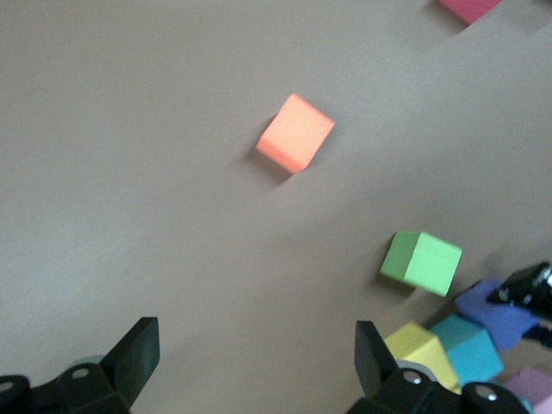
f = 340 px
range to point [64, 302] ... 39 cm
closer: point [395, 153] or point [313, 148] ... point [313, 148]
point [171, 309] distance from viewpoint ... 41 cm
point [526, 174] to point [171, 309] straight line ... 53 cm
